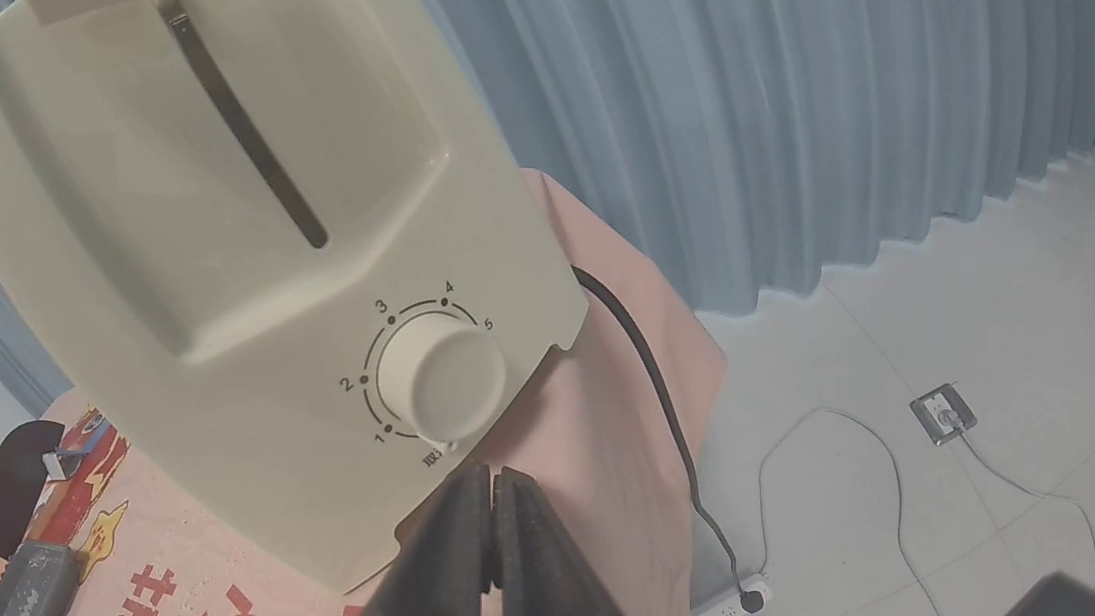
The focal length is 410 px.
distance camera the round dial at 440,372 8.8 centimetres
Please work out how wide the round dial at 440,372 is. 3.1 centimetres
